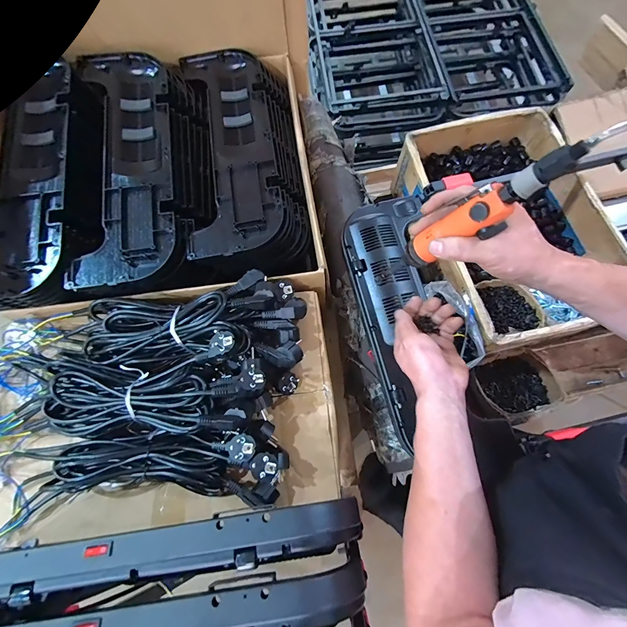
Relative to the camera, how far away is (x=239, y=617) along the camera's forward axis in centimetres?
31.0

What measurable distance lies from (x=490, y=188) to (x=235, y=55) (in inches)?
25.07

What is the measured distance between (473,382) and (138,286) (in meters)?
0.687

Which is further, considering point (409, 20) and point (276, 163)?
point (409, 20)

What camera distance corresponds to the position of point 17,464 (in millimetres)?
475

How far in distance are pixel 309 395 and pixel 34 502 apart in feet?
1.365

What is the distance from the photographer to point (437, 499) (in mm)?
348

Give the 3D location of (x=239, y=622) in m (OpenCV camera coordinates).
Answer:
(-0.074, 0.307, 0.309)

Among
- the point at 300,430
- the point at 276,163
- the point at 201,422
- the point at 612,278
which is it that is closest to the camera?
the point at 612,278

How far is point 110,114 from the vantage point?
0.584m

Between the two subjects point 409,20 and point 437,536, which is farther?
point 409,20

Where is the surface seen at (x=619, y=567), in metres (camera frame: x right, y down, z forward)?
(0.211, 0.175, 0.214)

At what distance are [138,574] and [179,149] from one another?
63.2cm

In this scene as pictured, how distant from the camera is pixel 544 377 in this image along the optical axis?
691mm

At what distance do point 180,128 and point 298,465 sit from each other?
2.083 ft

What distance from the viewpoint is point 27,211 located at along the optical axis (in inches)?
19.66

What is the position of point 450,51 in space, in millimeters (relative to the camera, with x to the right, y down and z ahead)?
(796, -1530, 1811)

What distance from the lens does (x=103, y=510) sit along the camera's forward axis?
445 mm

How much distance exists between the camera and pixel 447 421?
14.81 inches

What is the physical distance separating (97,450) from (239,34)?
0.808 m

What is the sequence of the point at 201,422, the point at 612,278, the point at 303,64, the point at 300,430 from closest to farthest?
the point at 612,278, the point at 201,422, the point at 300,430, the point at 303,64

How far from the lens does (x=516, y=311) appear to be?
0.693 m
